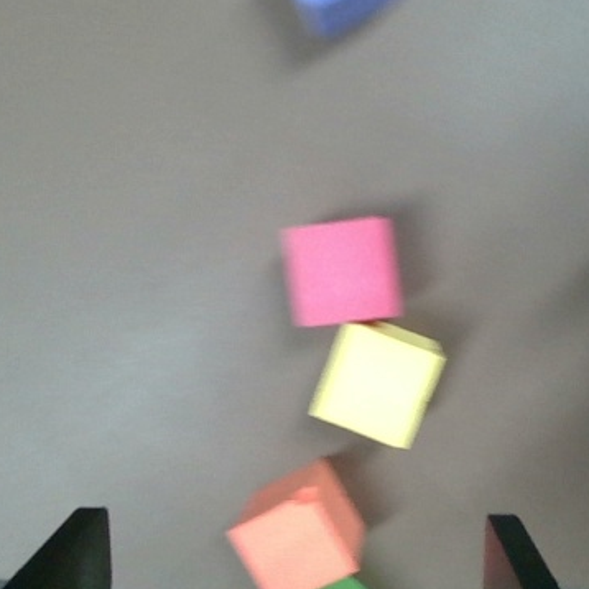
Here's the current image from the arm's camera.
**To put a marker next to the yellow block located at (384, 369) on the side nearest the orange block located at (295, 537), should it go on the left or right of the yellow block located at (384, 369) in the photo?**
left

**Suppose someone at the camera is told the orange block located at (295, 537) is leftward of the yellow block located at (384, 369). Were they told the truth?**
yes

